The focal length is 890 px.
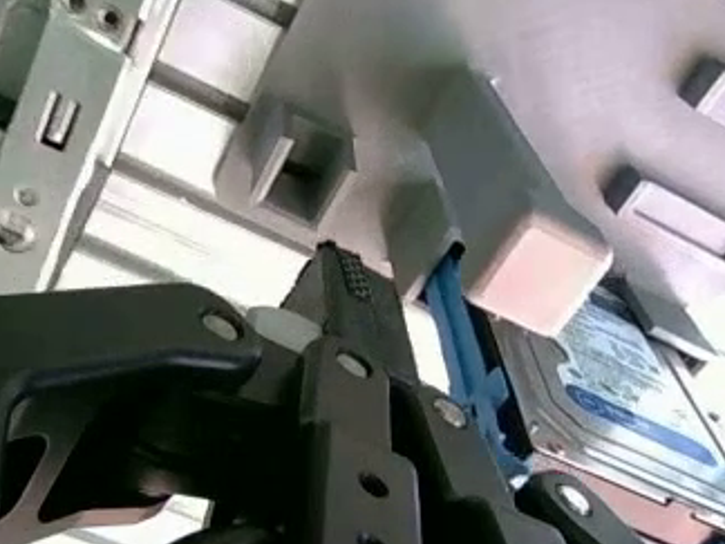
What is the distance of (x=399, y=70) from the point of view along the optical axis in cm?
33.9

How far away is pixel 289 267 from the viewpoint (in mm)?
378

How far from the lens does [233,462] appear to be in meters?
0.109

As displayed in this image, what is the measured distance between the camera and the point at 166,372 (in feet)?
0.332

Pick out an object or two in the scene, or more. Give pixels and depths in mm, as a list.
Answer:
- disk [641, 392]: 301 mm

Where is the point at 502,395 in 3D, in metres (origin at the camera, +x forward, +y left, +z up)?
(0.254, -0.039, -0.035)

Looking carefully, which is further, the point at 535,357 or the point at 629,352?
the point at 629,352

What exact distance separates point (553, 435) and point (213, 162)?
0.180 meters

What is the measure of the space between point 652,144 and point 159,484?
0.292m

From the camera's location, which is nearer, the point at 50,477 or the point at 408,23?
the point at 50,477

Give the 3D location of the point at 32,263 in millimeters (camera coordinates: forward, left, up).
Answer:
(184, 70, 2)

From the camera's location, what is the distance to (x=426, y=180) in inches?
14.12

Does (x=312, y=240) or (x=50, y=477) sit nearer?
(x=50, y=477)

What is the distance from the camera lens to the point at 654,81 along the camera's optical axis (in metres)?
0.345

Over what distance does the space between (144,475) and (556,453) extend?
6.10 inches

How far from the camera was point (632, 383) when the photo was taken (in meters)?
0.303

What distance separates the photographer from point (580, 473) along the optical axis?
23.8cm

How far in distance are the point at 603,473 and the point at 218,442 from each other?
0.160m
